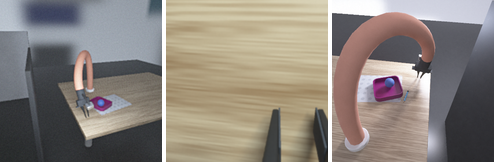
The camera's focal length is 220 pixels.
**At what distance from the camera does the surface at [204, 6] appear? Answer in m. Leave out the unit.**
0.121

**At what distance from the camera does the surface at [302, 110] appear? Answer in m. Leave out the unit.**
0.117

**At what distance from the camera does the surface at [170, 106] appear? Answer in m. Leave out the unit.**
0.140

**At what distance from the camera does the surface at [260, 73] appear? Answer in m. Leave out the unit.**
0.119

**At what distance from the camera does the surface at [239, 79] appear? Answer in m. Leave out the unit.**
0.124

